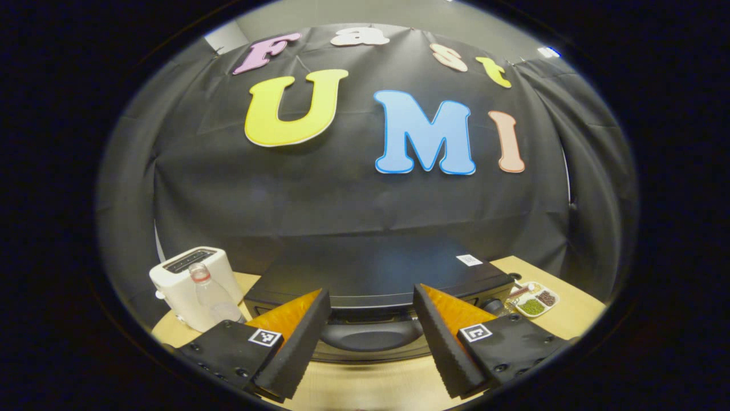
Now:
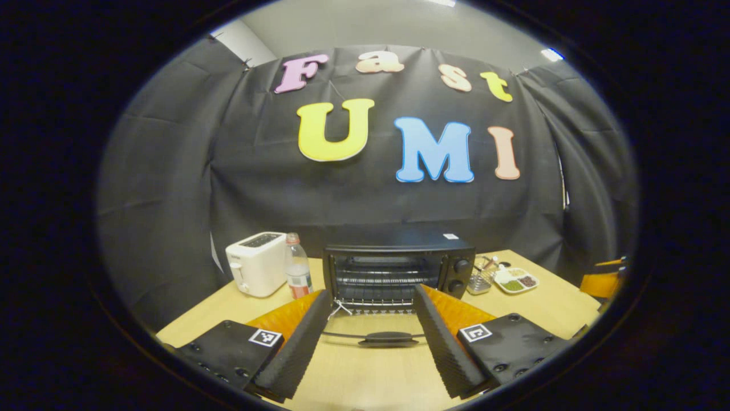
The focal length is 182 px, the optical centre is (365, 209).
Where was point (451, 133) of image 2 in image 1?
[447, 113]
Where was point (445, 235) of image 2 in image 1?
[459, 258]
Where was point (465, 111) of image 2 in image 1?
[462, 91]
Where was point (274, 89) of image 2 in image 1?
[233, 71]
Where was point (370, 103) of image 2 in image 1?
[343, 73]
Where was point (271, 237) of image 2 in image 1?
[206, 255]
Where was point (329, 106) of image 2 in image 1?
[290, 80]
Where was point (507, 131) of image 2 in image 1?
[509, 117]
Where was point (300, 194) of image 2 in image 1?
[246, 193]
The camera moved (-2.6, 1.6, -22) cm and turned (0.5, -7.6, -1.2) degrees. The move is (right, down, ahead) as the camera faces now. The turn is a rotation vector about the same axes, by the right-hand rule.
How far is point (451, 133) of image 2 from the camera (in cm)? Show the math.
In image 1: (447, 113)
Lens distortion: too large to triangulate
Depth ≈ 70.4 cm
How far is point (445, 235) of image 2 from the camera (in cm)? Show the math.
In image 1: (459, 258)
Lens distortion: too large to triangulate
Depth ≈ 47.8 cm
